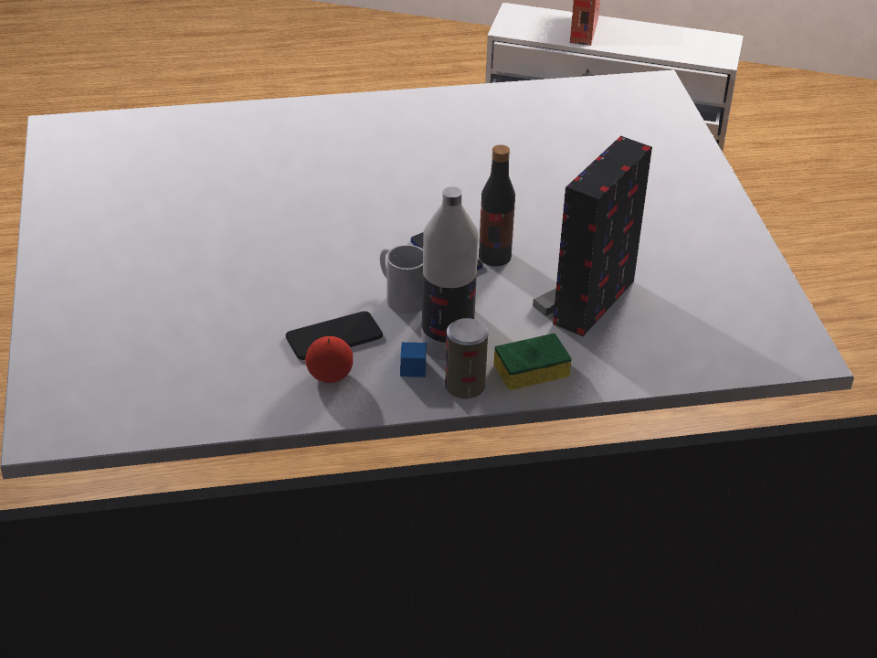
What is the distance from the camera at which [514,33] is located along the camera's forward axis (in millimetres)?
4039

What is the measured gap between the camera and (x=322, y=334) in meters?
2.463

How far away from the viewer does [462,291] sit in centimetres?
234.1

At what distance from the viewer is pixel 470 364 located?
2.305 meters

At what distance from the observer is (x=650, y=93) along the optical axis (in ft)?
10.195

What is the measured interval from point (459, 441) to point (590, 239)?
1291 millimetres

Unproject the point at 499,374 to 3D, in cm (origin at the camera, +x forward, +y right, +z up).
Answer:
(240.7, 10.1, -7.5)

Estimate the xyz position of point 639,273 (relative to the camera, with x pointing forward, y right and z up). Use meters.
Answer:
(2.624, 0.362, 0.100)

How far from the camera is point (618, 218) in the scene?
2.411 m

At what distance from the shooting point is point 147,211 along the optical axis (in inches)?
107.83

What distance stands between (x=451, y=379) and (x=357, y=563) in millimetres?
449

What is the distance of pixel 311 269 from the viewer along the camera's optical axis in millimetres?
2614

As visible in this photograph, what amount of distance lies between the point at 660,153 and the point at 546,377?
0.745m

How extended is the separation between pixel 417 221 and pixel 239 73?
7.690ft

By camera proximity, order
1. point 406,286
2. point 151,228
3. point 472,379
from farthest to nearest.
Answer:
point 151,228, point 406,286, point 472,379

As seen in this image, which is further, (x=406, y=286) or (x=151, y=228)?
(x=151, y=228)

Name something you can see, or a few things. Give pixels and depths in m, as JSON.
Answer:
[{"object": "mug", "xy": [403, 277], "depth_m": 2.472}, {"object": "block", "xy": [545, 302], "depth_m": 2.526}]

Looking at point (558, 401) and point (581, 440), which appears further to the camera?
point (581, 440)
